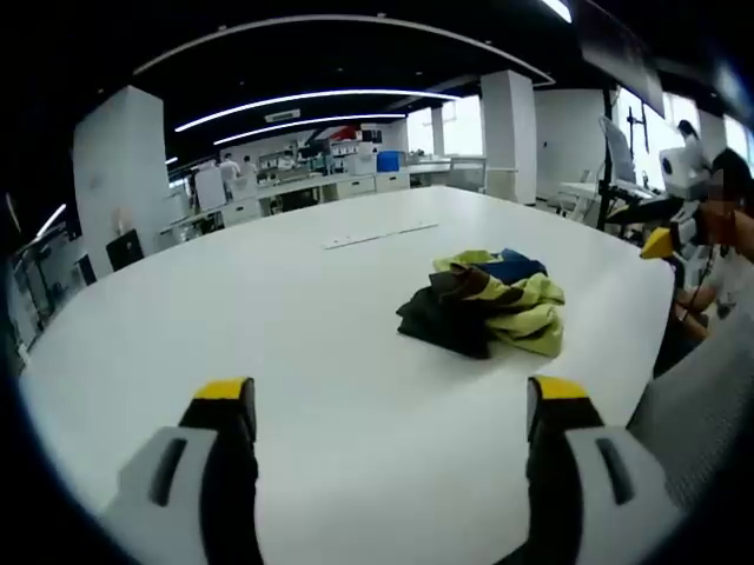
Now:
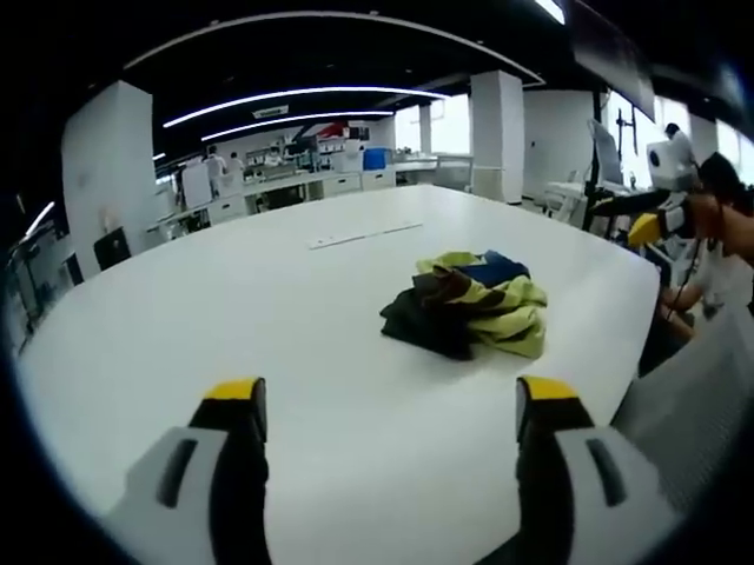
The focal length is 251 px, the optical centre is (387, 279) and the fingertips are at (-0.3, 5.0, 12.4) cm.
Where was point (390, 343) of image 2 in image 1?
[407, 341]
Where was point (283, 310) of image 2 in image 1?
[293, 311]
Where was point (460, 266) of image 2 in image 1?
[477, 264]
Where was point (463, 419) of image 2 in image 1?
[477, 417]
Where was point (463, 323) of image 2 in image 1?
[480, 321]
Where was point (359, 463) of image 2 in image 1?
[366, 461]
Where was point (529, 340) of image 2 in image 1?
[547, 339]
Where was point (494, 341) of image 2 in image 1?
[512, 340]
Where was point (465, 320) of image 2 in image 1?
[483, 318]
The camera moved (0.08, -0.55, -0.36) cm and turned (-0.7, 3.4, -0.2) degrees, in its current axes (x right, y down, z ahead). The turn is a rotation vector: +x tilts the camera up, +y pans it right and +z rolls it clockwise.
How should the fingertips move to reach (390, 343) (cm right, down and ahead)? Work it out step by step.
In image 1: (407, 341)
Lens distortion: small
Without the rotation = (407, 341) rotated by (0.7, -3.4, 0.2) degrees = (392, 338)
Parallax in y = 338 - 343 = -5 px, too small to triangulate
Depth ≈ 27.1 cm
Right of the camera = (x - centre x) * depth / focal length = (390 - 387) * 27.1 / 251 = 0.3 cm
Down from the camera = (y - centre y) * depth / focal length = (343 - 279) * 27.1 / 251 = 6.9 cm
Offset = (right, down, depth) - fingertips = (0.3, 6.9, 27.1) - (-0.3, 5.0, 12.4) = (0.6, 1.9, 14.7) cm
Would closing now pinch that exact spot? no
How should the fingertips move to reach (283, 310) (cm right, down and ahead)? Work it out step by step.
In image 1: (293, 311)
Lens distortion: small
Without the rotation = (293, 311) rotated by (0.7, -3.4, 0.2) degrees = (276, 308)
Parallax in x = 276 - 283 = -7 px, too small to triangulate
Depth ≈ 33.4 cm
Right of the camera ≈ -14.8 cm
Down from the camera ≈ 4.3 cm
Offset = (right, down, depth) - fingertips = (-14.8, 4.3, 33.4) - (-0.3, 5.0, 12.4) = (-14.5, -0.7, 21.0) cm
Would closing now pinch that exact spot? no
